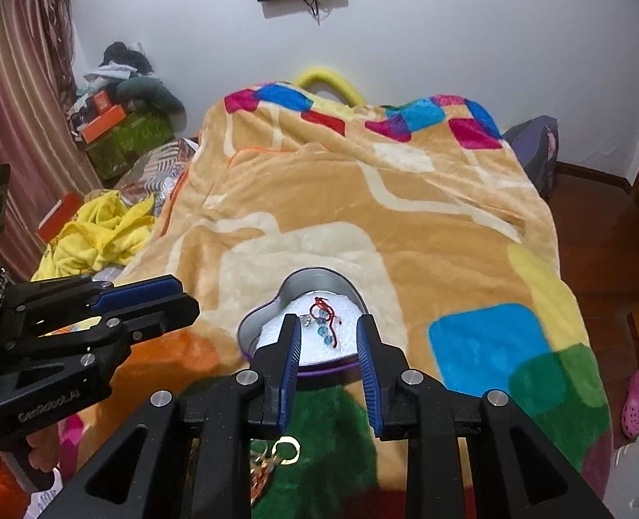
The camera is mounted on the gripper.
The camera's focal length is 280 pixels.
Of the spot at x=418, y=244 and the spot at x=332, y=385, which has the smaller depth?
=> the spot at x=332, y=385
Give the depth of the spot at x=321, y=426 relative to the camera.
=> 16.8 centimetres
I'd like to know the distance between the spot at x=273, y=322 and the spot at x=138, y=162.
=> 126.0 centimetres
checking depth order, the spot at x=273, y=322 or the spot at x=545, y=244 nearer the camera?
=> the spot at x=273, y=322
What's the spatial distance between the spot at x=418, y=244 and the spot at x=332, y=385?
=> 16.2 centimetres
